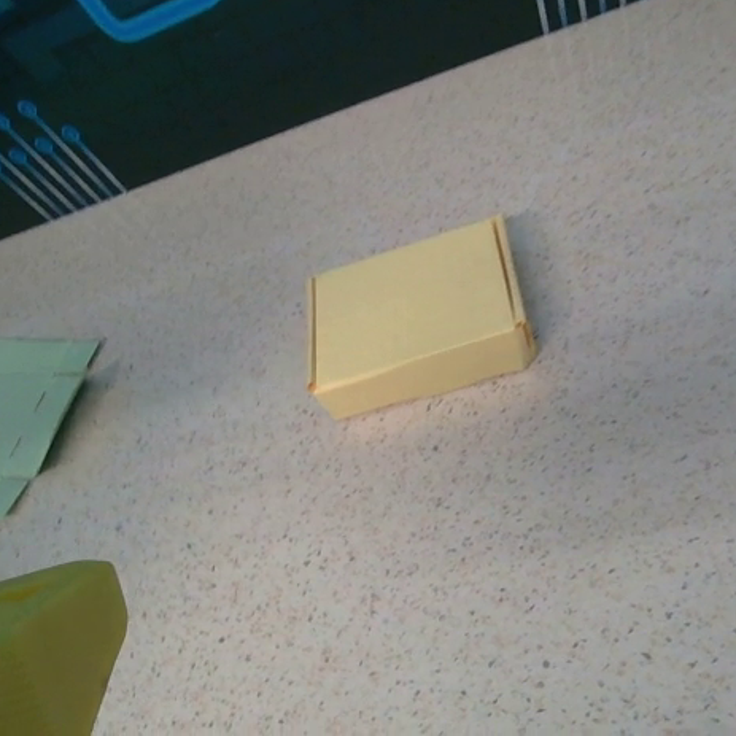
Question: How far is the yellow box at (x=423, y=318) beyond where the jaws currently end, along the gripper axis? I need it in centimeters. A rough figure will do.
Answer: 32 cm

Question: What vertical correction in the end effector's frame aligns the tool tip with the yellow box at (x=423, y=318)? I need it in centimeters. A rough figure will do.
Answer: 9 cm down

